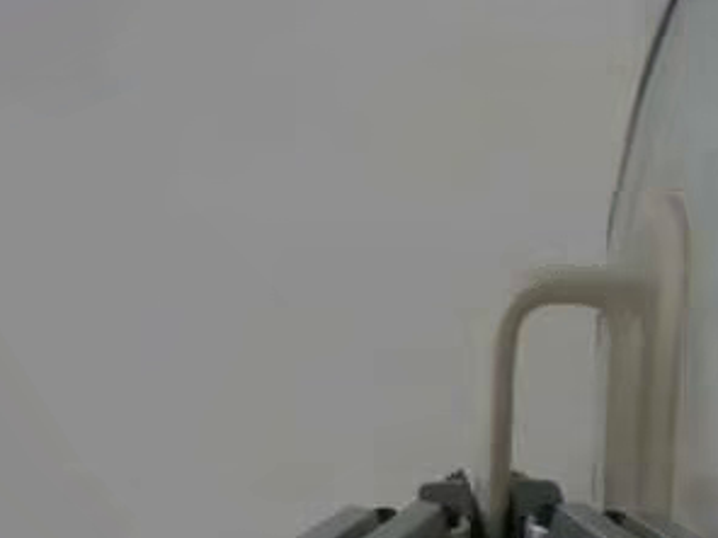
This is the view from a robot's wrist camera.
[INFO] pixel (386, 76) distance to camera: 59.1 centimeters
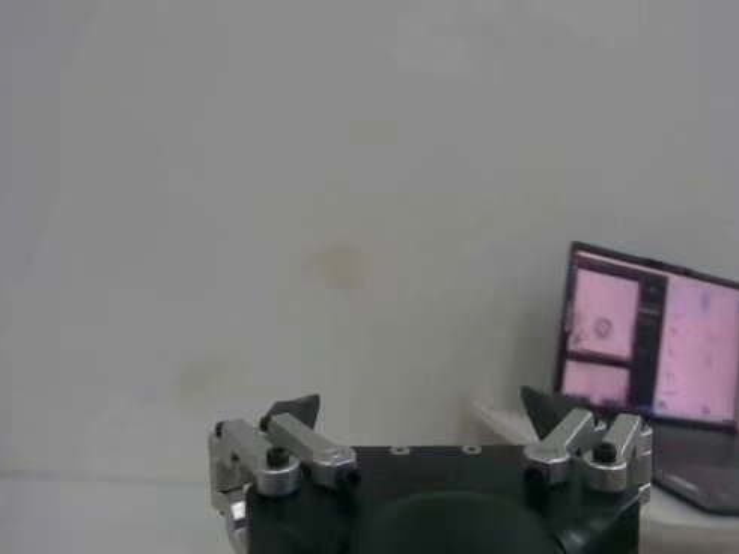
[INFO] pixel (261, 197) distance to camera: 66.8 centimeters
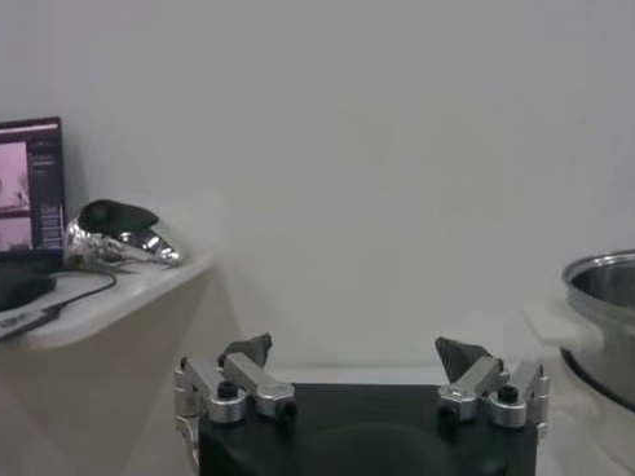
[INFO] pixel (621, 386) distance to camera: 30.0 centimeters
